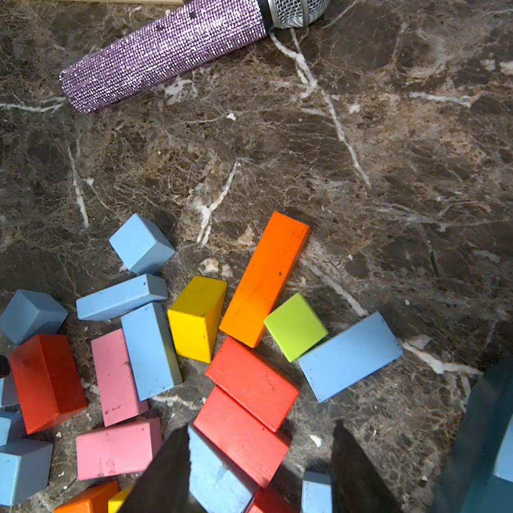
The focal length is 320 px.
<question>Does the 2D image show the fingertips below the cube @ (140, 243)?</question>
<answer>Yes.</answer>
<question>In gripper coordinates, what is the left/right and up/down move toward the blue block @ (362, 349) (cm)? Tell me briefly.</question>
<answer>Move 6.5 centimeters right and 4.7 centimeters down.</answer>
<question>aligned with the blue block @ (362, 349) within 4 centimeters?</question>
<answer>No</answer>
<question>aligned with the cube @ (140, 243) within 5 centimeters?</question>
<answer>No</answer>
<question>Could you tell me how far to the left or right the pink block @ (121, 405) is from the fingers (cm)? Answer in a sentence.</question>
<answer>Centering the tool tip on the pink block @ (121, 405) calls for a sideways translation of 9.9 centimeters left.</answer>
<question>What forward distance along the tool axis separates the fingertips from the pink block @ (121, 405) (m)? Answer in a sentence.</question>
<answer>Looking down the gripper's axis, the fingertips are behind the pink block @ (121, 405) by 0.097 meters.</answer>
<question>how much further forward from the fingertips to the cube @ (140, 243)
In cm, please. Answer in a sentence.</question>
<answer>The remaining forward travel before the fingers are even with the cube @ (140, 243) is 15.1 centimeters.</answer>
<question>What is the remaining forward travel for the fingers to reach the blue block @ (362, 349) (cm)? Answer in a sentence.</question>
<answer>For the fingertips to be even with the blue block @ (362, 349), the arm must advance 9.4 centimeters.</answer>
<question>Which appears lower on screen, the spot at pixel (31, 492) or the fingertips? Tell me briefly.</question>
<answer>In the photo, the spot at pixel (31, 492) appears lower than the fingertips.</answer>
